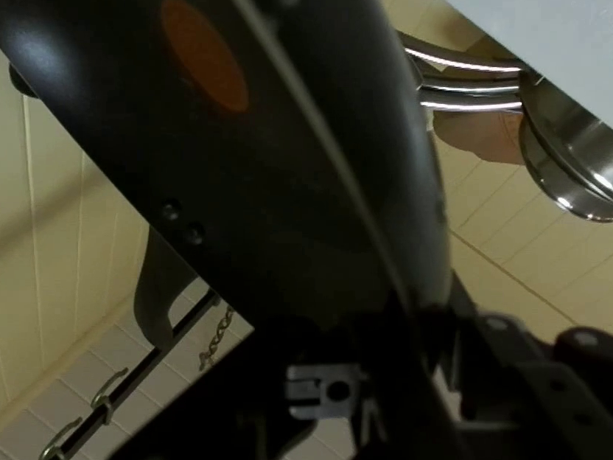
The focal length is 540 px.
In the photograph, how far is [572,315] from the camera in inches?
61.70

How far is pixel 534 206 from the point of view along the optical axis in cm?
142.3

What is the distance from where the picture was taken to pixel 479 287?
5.532 feet

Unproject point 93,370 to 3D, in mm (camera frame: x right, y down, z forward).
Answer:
(-466, 308, 1189)

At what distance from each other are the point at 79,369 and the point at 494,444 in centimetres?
124.0

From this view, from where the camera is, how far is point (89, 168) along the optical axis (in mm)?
738

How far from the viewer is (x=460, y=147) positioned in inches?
39.54

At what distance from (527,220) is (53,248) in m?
1.173

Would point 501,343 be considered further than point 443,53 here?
No

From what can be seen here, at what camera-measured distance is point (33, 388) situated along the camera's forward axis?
1112 mm

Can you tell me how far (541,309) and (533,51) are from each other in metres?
1.316

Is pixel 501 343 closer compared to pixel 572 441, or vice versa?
pixel 572 441

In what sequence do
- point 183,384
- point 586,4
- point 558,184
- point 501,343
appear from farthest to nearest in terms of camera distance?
point 183,384 → point 558,184 → point 586,4 → point 501,343

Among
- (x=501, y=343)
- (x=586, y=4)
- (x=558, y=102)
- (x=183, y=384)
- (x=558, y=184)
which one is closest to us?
(x=501, y=343)

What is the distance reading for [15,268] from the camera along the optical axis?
748 millimetres

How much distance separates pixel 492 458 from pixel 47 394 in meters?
1.234

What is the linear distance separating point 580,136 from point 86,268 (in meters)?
0.795

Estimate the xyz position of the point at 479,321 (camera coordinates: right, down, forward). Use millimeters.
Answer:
(42, 22, 130)

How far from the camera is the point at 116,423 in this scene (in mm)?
1143

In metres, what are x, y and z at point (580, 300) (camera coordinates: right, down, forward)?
(0.783, 0.201, 1.522)

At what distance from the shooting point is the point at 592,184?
596 mm

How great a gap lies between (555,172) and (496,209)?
0.873 m

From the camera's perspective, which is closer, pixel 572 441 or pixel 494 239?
pixel 572 441
